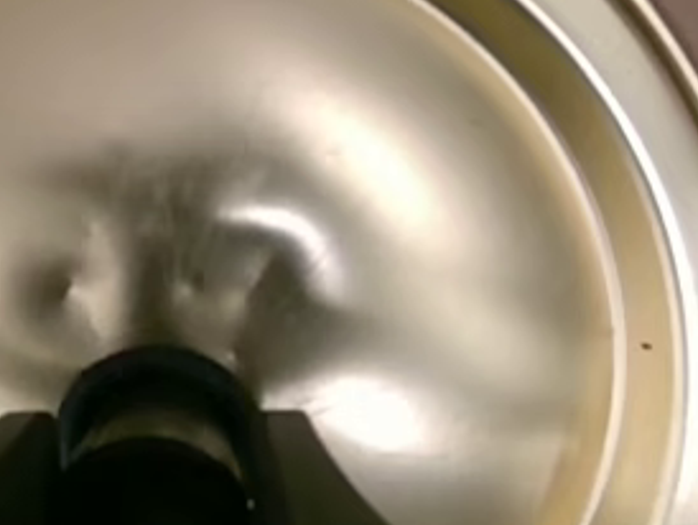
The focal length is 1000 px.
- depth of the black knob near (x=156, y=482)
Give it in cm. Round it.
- About 11 cm.
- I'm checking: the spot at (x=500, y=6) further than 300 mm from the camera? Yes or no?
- No.
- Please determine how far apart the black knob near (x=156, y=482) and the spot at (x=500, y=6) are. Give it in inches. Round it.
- Somewhere around 3 in.
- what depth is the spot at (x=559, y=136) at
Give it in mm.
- The depth is 130 mm.
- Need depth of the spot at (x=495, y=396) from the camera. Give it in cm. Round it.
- It's 14 cm away.
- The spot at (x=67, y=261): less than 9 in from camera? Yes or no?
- Yes.
